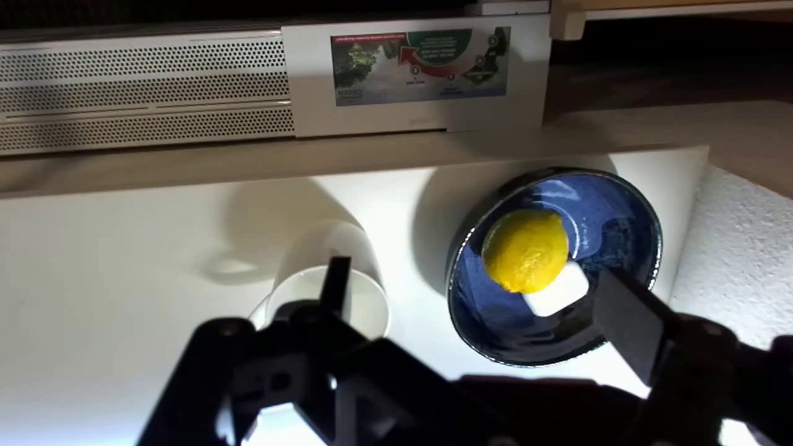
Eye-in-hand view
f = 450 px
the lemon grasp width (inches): 3
